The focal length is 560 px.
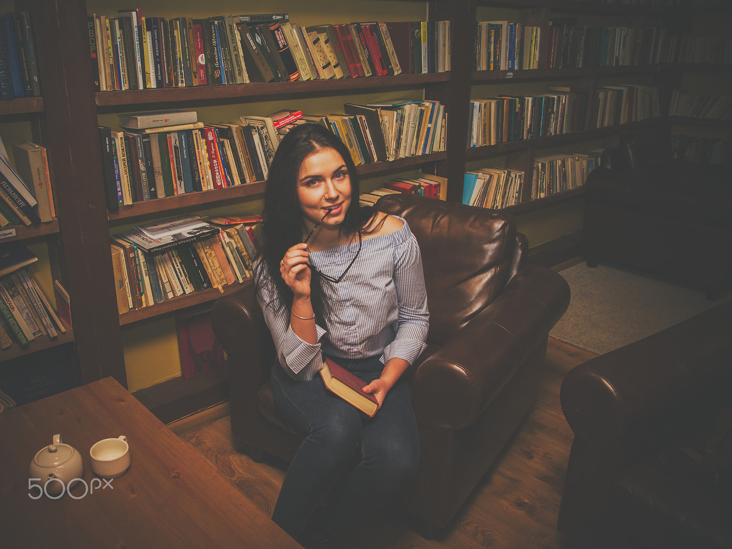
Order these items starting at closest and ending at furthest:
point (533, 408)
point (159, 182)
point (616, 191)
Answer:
point (159, 182), point (533, 408), point (616, 191)

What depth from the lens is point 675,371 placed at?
139cm

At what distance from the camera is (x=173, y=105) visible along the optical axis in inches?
84.9

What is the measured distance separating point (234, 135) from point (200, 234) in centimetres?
40

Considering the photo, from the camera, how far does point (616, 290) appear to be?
3.56 m

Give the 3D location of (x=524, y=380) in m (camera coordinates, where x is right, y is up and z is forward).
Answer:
(0.55, -0.37, 1.93)

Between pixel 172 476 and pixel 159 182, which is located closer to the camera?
pixel 172 476

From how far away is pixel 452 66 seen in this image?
9.32 ft

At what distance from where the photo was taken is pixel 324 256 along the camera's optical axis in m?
1.65

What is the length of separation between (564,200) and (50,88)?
3351 mm

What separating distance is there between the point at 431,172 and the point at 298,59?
1.12 meters

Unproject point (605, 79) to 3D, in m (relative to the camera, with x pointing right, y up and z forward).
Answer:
(1.87, 1.52, 4.34)

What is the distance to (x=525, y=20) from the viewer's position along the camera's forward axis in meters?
3.42

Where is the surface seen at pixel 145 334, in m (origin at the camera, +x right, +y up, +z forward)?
(-0.92, -0.25, 2.32)

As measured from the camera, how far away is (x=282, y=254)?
166 centimetres

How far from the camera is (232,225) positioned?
2.22 meters

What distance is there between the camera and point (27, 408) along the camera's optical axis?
145 centimetres

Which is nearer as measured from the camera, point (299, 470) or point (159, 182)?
point (299, 470)

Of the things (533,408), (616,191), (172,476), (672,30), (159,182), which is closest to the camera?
(172,476)

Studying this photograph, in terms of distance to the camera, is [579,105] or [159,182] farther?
[579,105]

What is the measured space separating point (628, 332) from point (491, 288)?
1507 mm

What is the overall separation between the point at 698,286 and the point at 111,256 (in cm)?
351

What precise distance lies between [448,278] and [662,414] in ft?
2.62
